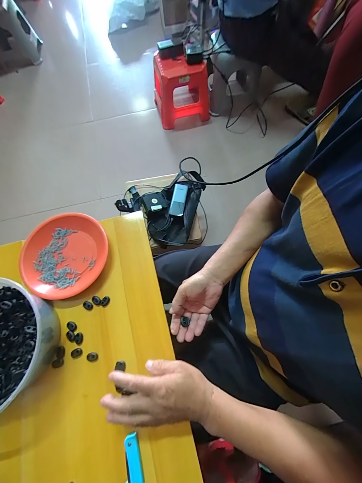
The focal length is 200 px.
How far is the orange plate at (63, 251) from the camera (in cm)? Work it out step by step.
Edge pixels: (19, 257), (107, 257)
Real size ≈ 19.9 cm
Size in pixels = 107 − 19 = 88 px
Depth = focal length × real size / size in pixels = 200 × 19.9 / 88 = 45.2 cm
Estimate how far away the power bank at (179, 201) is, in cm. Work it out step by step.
Edge pixels: (181, 184), (175, 216)
Real size ≈ 12.4 cm
Size in pixels = √((181 − 175)² + (216 − 184)²) = 33 px
Depth = focal length × real size / size in pixels = 200 × 12.4 / 33 = 75.2 cm
